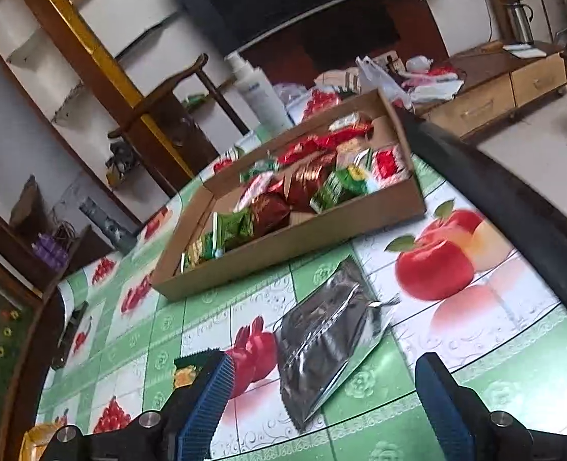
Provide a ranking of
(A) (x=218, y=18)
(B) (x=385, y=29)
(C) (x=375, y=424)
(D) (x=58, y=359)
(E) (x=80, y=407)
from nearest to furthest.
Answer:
(C) (x=375, y=424), (E) (x=80, y=407), (D) (x=58, y=359), (A) (x=218, y=18), (B) (x=385, y=29)

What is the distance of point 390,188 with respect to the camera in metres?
0.209

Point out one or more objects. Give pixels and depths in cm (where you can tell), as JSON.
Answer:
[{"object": "silver packet", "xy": [329, 337], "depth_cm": 18.1}, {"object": "white spray bottle", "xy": [260, 92], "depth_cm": 42.9}, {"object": "green packet", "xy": [192, 365]}, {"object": "cardboard box", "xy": [292, 240], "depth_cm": 25.6}]

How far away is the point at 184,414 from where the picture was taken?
0.245 feet

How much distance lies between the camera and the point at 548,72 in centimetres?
112.0

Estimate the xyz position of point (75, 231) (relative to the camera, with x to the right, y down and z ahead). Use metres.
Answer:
(-1.310, -0.043, 1.653)

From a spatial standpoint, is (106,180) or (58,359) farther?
(106,180)

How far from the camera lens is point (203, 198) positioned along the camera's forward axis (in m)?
0.469

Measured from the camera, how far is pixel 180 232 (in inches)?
15.99

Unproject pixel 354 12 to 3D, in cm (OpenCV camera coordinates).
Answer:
(31.5, -114.6, 131.0)

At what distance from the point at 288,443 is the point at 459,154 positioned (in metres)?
0.275

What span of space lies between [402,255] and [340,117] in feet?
0.740

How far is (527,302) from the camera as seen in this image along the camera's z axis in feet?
0.443

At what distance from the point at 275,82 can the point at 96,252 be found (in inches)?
53.60

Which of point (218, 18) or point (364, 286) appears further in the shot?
point (218, 18)

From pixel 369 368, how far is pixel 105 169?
1.670 m

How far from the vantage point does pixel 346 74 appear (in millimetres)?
1342

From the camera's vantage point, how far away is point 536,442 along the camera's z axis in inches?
1.87
